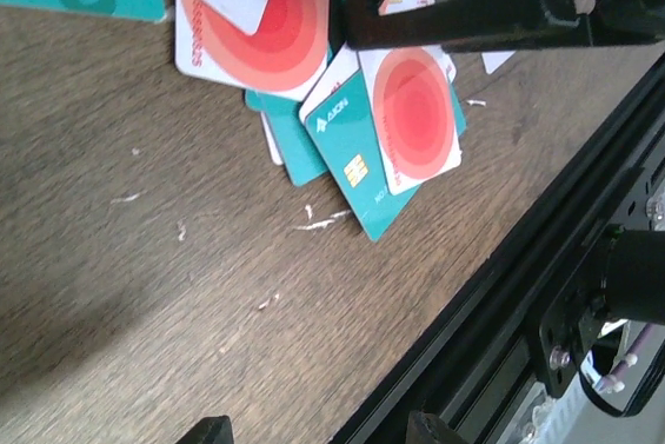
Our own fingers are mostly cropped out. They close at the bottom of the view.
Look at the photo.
Up or down in image to aim the gripper at the card at column 280, row 61 ... up
the card at column 280, row 61 ahead of fingertips along the tool axis (cm) ... 9.1
the card at column 280, row 61 left/right of gripper ... left
